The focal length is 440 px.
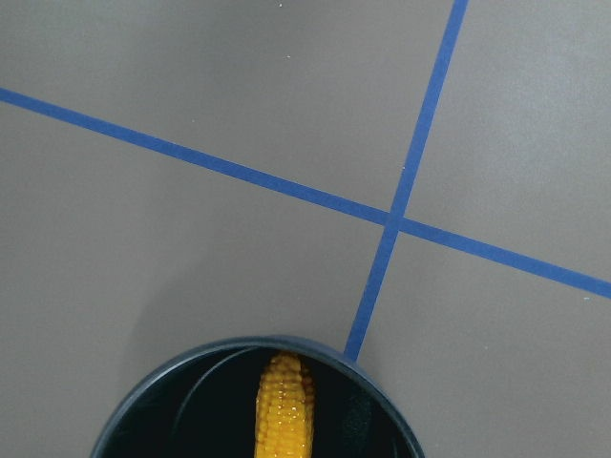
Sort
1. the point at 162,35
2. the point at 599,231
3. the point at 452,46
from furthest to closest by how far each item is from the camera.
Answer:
the point at 162,35, the point at 452,46, the point at 599,231

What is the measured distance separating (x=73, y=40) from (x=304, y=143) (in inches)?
8.08

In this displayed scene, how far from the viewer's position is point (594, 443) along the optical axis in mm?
275

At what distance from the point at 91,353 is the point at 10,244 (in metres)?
0.104

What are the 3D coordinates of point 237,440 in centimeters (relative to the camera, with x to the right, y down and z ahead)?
(-4.4, 13.8, 28.6)

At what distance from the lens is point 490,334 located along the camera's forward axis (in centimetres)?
29.0

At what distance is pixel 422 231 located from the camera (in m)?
0.304

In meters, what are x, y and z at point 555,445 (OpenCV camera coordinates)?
(0.157, 0.137, 0.276)

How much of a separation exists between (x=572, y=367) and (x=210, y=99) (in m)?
0.310

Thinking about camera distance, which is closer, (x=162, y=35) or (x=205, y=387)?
(x=205, y=387)

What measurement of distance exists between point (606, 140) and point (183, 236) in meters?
0.303

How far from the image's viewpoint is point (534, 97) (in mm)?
311

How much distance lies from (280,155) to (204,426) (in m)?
0.193

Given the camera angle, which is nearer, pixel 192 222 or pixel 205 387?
pixel 205 387

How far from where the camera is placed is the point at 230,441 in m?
0.286

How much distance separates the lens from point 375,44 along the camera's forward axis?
327 millimetres

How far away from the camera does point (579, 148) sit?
0.994 ft

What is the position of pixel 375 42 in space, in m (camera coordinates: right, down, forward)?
(0.052, -0.138, 0.327)

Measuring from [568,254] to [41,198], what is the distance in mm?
378

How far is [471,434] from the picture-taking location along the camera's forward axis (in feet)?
0.924

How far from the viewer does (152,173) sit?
0.327m

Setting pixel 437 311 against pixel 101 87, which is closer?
pixel 437 311

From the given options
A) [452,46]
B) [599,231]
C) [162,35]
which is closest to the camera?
[599,231]
